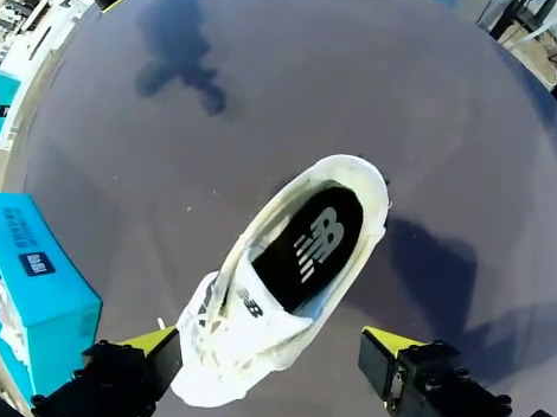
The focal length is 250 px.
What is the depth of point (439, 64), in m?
0.194
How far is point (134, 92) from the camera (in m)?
0.279
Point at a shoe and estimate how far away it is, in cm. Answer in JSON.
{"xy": [251, 316], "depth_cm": 13.7}
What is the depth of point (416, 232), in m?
0.214
